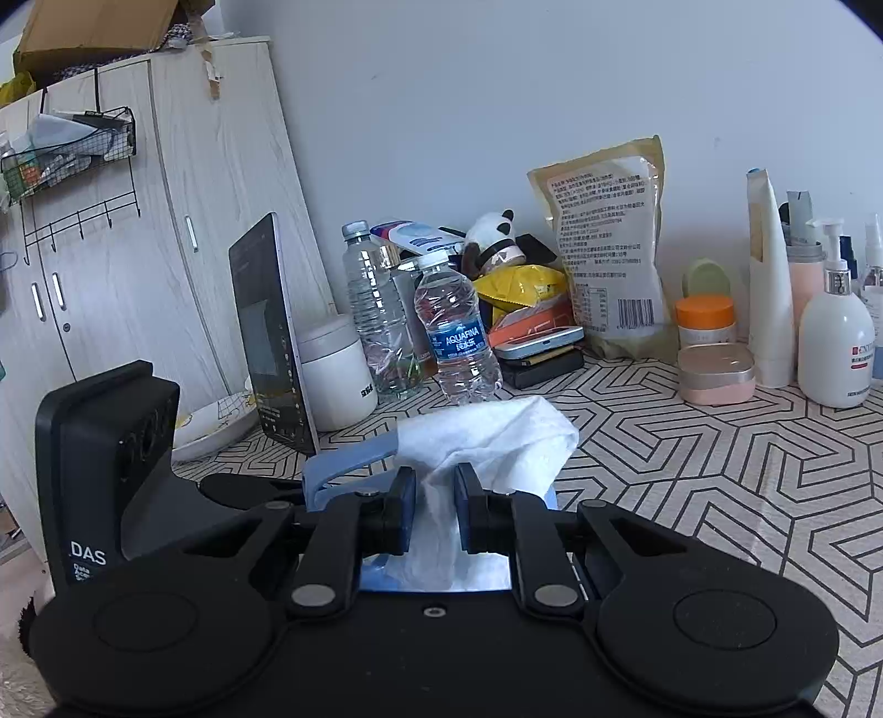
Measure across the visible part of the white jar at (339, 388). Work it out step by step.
Real size ≈ 11.7 cm
Opposite edges: (319, 323), (351, 425)
Apparent size = sqrt((351 - 319)^2 + (425 - 323)^2) = 107 px
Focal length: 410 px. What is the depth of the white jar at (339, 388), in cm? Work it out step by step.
Depth = focal length * real size / apparent size = 410 * 11.7 / 107 = 44.8 cm
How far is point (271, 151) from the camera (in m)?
0.929
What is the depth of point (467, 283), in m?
0.399
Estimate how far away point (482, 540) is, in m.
0.096
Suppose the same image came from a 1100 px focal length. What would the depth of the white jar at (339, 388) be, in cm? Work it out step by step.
Depth = focal length * real size / apparent size = 1100 * 11.7 / 107 = 120.3 cm
